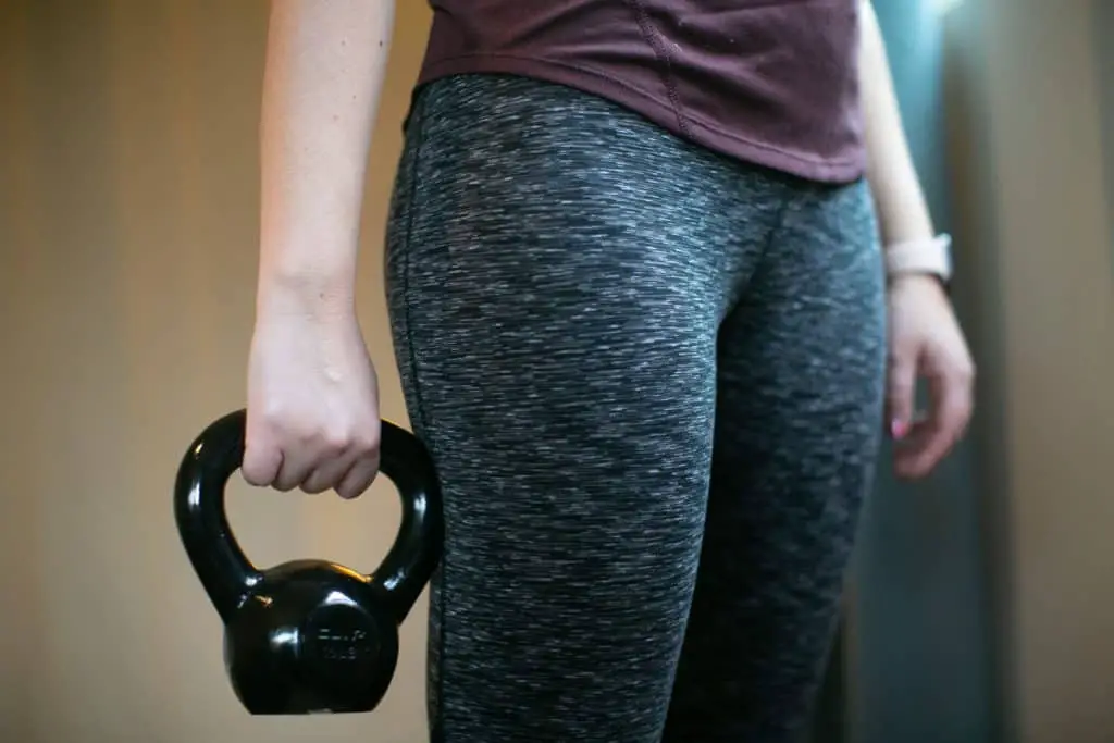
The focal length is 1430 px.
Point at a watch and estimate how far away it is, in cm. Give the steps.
Location: (920, 258)
Edges: (886, 260), (950, 256)
Size in the image = √((950 - 886)² + (260 - 256)²) = 64 px
True size ≈ 5.2 cm
Distance from the camera = focal length · true size / size in the image = 1430 · 5.2 / 64 = 116.2 cm
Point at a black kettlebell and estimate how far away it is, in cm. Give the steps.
Location: (308, 597)
Edges: (214, 423), (376, 704)
Size in the image = √((376 - 214)² + (704 - 423)²) = 324 px
True size ≈ 18.7 cm
Distance from the camera = focal length · true size / size in the image = 1430 · 18.7 / 324 = 82.5 cm
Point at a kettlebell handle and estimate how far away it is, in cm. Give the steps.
Location: (243, 573)
Edges: (174, 509), (442, 524)
Size in the image = √((442 - 174)² + (524 - 509)²) = 268 px
True size ≈ 15.6 cm
Distance from the camera = focal length · true size / size in the image = 1430 · 15.6 / 268 = 83.2 cm
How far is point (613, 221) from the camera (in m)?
0.842
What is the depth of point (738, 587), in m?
1.006
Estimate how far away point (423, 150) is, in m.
0.892
